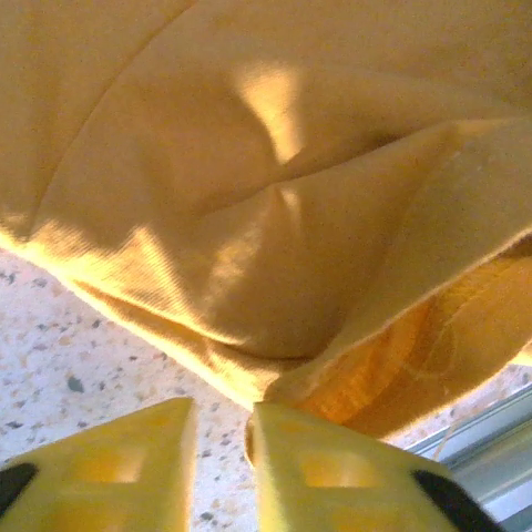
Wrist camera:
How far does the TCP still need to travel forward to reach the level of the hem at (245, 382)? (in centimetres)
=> 1.5 centimetres
